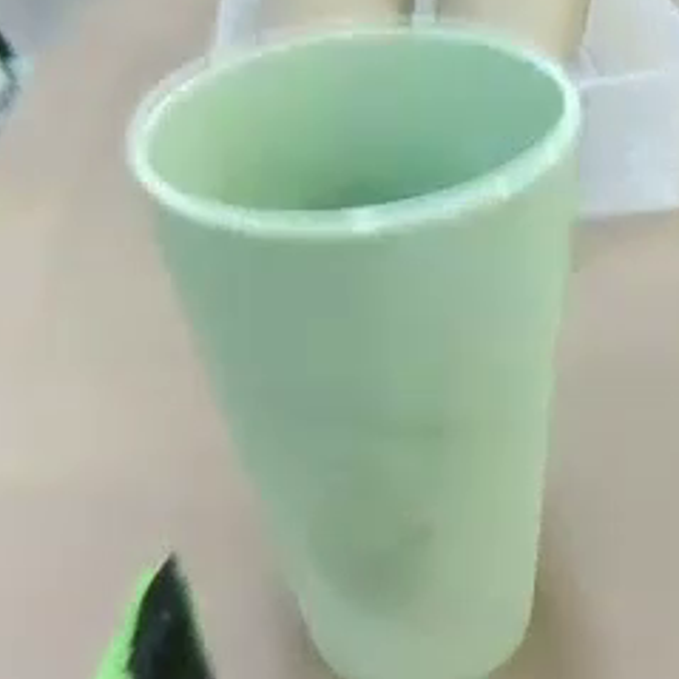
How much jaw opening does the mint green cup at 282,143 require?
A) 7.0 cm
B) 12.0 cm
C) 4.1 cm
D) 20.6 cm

A

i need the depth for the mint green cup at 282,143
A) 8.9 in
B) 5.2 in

A

